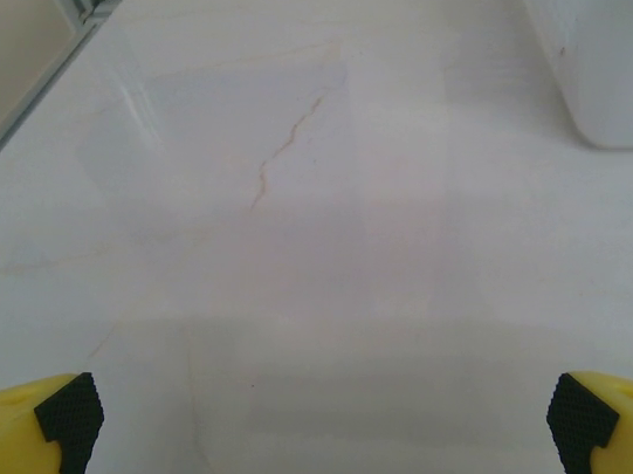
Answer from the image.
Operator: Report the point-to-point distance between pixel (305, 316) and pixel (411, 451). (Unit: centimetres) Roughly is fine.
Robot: 6 cm
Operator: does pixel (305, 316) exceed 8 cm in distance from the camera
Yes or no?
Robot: yes
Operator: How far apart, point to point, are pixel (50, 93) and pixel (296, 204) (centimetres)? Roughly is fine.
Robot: 23 cm
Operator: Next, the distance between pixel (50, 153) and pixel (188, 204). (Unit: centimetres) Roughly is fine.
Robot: 11 cm
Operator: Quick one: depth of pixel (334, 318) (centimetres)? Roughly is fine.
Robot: 18 cm
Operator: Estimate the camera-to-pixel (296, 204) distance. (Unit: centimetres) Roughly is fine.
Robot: 23 cm
